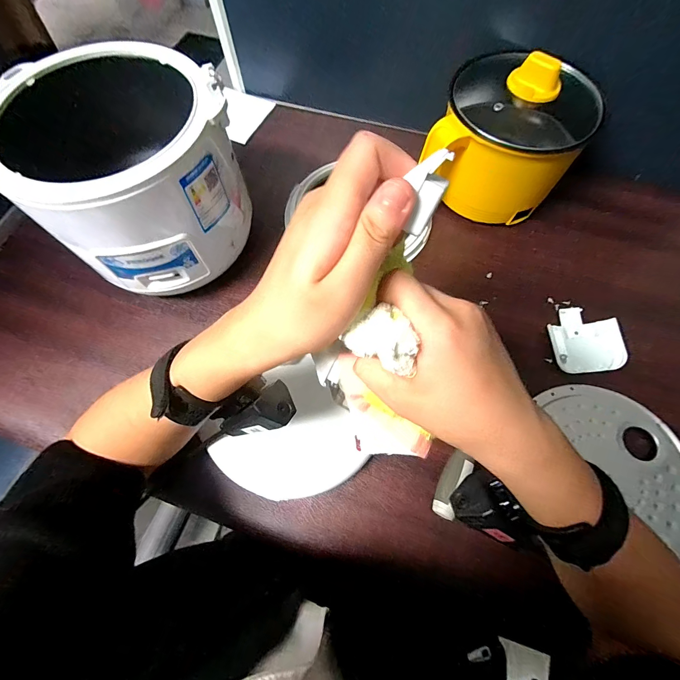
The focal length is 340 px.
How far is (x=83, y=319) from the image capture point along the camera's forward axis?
426mm

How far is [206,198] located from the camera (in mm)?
329

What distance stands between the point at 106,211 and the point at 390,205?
32.9cm

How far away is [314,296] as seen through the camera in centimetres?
16.0

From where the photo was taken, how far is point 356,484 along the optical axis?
34.8 centimetres

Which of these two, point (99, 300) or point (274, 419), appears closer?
point (274, 419)

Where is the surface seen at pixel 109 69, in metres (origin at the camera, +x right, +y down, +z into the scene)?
(-0.275, -0.322, 0.401)

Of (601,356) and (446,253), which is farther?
(446,253)

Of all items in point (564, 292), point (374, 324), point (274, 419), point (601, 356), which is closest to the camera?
point (374, 324)

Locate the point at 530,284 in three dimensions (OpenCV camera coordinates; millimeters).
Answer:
(245, -71, 433)

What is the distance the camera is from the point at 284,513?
34.0 cm

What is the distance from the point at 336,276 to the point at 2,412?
454 mm

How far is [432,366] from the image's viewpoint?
18.2 centimetres

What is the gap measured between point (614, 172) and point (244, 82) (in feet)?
2.025

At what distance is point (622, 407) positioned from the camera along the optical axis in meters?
0.363

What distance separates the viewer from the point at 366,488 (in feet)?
1.136

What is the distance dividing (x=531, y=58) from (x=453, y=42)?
0.240 m

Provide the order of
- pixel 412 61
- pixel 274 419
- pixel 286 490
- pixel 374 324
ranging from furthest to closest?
1. pixel 412 61
2. pixel 286 490
3. pixel 274 419
4. pixel 374 324

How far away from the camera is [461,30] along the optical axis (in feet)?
1.691

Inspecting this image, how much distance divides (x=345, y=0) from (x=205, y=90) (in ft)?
1.289

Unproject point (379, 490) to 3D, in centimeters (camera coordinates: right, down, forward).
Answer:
(4.0, 15.5, 34.5)

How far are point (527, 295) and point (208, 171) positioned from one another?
391 millimetres

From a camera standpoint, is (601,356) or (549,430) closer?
(549,430)
